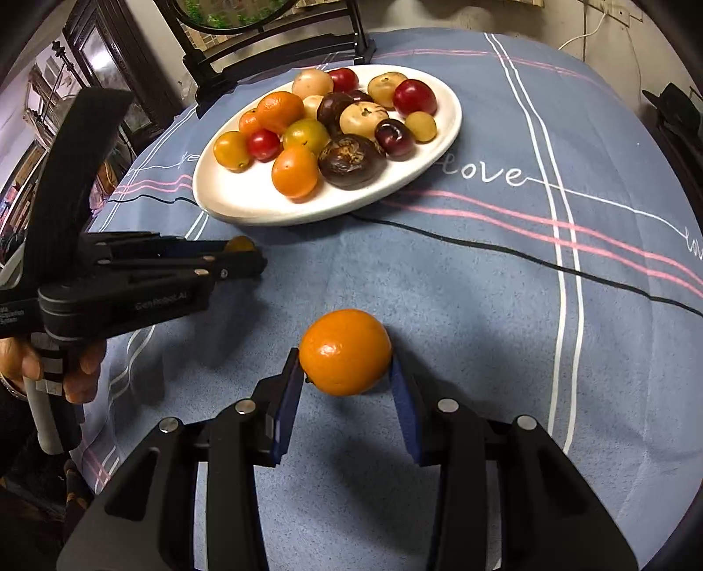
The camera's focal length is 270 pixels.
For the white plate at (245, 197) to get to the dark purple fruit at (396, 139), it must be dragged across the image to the right.
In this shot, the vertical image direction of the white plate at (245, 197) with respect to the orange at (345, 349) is up.
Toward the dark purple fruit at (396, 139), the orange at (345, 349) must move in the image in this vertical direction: up.
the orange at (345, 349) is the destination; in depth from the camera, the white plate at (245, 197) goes closer
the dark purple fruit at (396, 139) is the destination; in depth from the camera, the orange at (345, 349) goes farther
